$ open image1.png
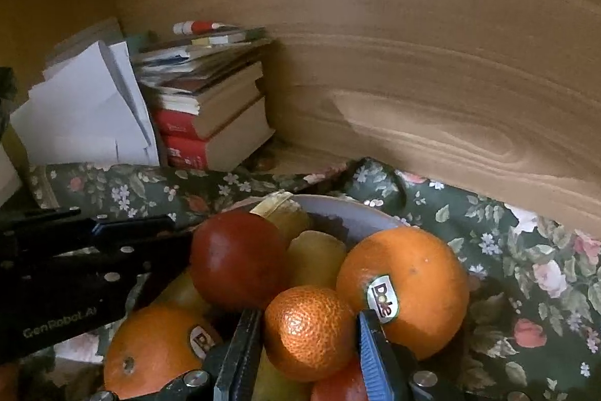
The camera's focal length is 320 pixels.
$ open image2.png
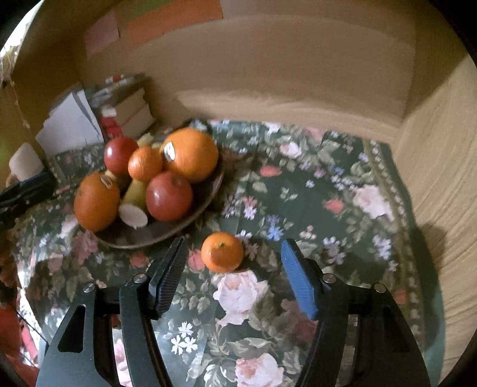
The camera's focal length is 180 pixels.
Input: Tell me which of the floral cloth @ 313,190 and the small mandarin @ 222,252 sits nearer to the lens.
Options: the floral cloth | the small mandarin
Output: the small mandarin
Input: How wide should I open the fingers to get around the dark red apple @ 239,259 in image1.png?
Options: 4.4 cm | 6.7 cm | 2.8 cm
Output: 4.4 cm
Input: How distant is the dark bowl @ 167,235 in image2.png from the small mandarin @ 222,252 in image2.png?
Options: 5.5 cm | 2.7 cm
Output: 5.5 cm
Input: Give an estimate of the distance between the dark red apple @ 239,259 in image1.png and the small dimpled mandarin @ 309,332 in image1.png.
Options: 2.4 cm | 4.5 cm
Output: 4.5 cm
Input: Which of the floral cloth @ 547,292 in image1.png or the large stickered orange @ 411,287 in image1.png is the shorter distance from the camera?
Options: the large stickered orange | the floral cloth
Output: the large stickered orange
